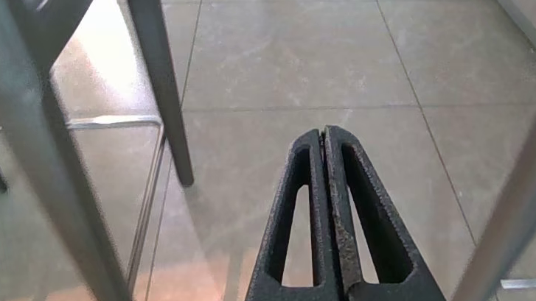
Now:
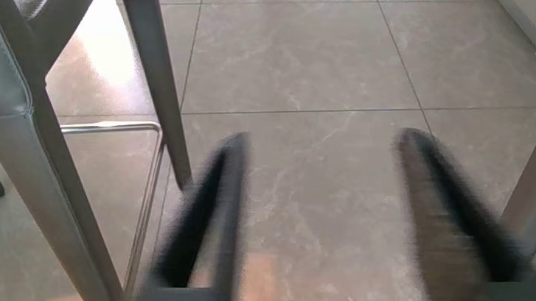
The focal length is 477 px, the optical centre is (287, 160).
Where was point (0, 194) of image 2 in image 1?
[3, 189]
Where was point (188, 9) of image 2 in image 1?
[188, 7]
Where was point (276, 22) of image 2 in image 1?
[276, 20]
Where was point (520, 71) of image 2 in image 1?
[517, 68]
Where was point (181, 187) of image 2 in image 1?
[182, 182]
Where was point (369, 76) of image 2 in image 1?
[368, 74]
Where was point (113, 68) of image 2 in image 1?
[114, 66]
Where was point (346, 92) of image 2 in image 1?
[344, 89]
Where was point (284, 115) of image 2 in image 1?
[283, 111]
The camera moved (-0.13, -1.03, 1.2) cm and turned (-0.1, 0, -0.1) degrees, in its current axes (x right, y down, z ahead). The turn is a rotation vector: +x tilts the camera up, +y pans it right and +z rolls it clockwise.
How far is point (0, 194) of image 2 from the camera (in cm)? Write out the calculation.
In image 1: (3, 189)
Lens distortion: small
Without the rotation = (3, 189) rotated by (0.1, 0, 0.1) degrees = (3, 188)
Disparity in y = 188 − 194 = -6 px, too small to triangulate
Depth by eye ≈ 94.0 cm
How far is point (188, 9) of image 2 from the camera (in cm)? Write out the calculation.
In image 1: (188, 7)
Lens distortion: small
Without the rotation = (188, 7) rotated by (0.1, 0, 0.1) degrees = (188, 6)
Disparity in y = 6 − 9 = -3 px, too small to triangulate
Depth by eye ≈ 151.9 cm
